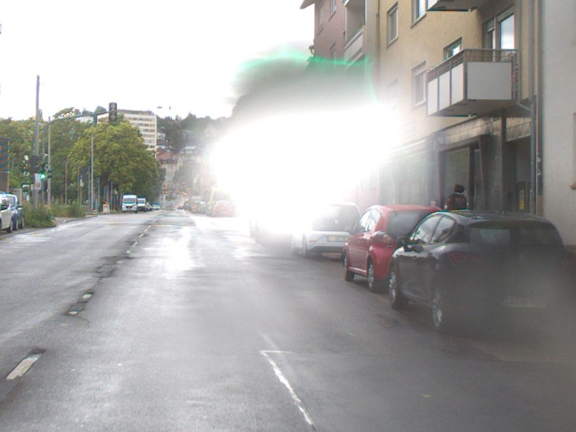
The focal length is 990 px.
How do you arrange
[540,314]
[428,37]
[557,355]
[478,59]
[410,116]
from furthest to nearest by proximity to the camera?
[410,116], [428,37], [478,59], [540,314], [557,355]

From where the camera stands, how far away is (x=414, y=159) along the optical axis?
33.0 meters

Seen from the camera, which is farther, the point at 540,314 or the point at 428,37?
the point at 428,37

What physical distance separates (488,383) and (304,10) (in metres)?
50.2

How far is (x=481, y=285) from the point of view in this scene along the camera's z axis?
11958mm

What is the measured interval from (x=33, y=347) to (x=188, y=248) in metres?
20.2

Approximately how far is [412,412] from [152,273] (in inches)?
512

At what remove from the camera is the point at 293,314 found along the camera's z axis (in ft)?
44.4

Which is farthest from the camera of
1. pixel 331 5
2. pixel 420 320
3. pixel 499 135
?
pixel 331 5

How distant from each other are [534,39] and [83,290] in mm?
11935

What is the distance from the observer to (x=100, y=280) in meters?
18.1

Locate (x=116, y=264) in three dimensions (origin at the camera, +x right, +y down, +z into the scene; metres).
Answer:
(-3.94, 1.06, 22.50)

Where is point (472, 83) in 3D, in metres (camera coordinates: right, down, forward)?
(4.24, -2.93, 23.21)

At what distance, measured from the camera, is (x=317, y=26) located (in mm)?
57079

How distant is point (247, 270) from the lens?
21532 mm

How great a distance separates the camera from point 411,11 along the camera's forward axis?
112ft

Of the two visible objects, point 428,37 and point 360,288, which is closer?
point 360,288

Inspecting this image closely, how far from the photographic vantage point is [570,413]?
24.7ft

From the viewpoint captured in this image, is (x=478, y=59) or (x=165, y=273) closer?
(x=165, y=273)

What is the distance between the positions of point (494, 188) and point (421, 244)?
39.1 feet

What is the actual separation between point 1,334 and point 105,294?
15.2 ft

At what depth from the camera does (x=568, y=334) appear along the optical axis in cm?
1224

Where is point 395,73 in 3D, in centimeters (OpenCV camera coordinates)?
(389, -495, 3641)
